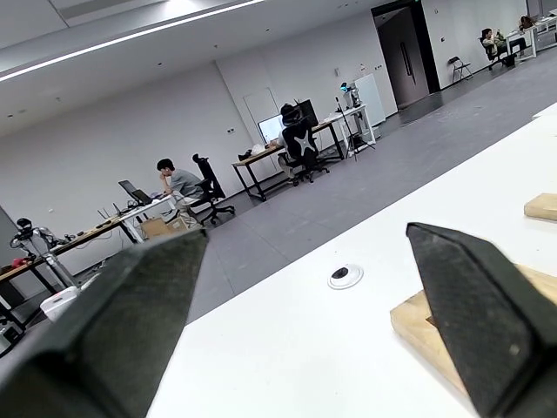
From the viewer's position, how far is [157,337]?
0.216 ft

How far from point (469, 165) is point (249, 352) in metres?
0.651

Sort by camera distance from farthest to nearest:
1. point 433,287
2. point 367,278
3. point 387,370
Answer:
point 367,278, point 387,370, point 433,287

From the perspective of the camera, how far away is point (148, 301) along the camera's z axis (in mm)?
63

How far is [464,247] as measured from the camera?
64 millimetres

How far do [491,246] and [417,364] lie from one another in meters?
0.243

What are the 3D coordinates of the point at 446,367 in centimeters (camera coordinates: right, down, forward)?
(13.5, 12.5, 22.8)

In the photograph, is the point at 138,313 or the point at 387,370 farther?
the point at 387,370

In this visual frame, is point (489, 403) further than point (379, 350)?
No

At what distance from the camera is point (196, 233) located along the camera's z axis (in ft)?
0.284

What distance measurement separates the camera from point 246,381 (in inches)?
12.44

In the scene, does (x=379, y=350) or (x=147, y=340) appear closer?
(x=147, y=340)

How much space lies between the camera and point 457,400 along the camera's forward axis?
0.216m

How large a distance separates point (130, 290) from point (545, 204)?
0.507 m

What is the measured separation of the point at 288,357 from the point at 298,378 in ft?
0.112

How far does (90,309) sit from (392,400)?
267 mm

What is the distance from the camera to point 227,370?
0.344m

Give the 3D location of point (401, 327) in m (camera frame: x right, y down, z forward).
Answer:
(0.118, 0.111, 0.279)

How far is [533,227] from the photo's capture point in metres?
0.364

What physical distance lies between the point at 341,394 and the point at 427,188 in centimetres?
50.9

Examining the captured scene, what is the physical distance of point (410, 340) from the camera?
271mm

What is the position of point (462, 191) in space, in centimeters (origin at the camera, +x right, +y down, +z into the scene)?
(35.2, -6.5, 53.9)

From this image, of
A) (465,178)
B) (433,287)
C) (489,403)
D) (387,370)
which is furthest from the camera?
(465,178)
